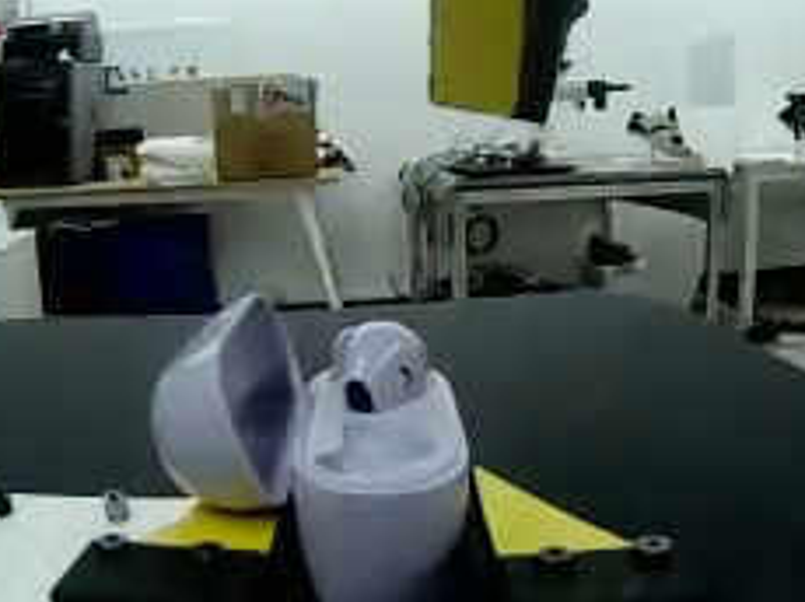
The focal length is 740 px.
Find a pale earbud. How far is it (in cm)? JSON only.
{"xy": [379, 358], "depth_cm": 11.2}
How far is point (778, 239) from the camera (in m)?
3.15
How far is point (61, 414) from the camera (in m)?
0.44
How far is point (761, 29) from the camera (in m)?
3.13
